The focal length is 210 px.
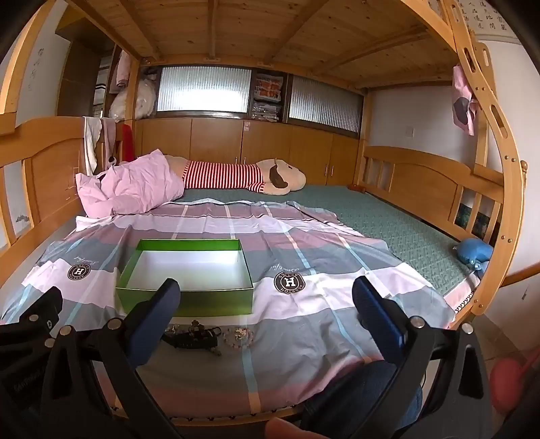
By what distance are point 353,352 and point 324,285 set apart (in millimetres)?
227

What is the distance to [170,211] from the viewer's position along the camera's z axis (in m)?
0.867

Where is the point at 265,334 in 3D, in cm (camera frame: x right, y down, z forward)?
(-0.3, 21.7, 35.0)

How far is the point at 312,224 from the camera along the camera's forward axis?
0.889 m

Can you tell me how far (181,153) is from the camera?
1384 millimetres

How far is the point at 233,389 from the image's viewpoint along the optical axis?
23.4 cm

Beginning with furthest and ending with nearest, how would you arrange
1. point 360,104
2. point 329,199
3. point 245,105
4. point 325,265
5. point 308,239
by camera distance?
point 360,104 → point 245,105 → point 329,199 → point 308,239 → point 325,265

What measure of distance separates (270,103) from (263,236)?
4.638 ft

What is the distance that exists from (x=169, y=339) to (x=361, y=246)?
2.152 feet

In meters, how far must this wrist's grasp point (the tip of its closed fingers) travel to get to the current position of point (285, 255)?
0.511

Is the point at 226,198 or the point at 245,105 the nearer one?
the point at 226,198

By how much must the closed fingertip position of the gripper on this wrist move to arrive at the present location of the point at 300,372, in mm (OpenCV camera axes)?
(54, 216, 145)

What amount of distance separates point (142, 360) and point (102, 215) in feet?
2.737

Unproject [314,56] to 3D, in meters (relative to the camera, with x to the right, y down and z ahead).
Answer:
(0.321, -1.117, 1.067)

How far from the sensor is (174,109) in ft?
4.282

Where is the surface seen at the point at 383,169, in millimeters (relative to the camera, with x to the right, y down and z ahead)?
(956, -416, 1486)

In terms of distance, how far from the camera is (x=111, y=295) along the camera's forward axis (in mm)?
339

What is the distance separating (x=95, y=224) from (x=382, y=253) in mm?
1061

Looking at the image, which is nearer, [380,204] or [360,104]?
[380,204]

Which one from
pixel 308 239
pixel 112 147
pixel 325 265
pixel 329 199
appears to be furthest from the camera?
pixel 329 199

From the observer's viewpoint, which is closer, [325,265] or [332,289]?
[332,289]

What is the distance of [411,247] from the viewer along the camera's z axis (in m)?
0.744

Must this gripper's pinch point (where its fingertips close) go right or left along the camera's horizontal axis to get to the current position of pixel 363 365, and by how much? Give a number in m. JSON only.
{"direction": "right", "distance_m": 0.158}

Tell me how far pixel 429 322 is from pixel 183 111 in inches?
70.53

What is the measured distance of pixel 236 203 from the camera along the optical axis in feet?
3.414

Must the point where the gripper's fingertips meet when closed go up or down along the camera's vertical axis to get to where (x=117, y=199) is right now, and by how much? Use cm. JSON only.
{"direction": "up", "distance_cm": 12.1}

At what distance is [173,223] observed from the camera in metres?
0.758
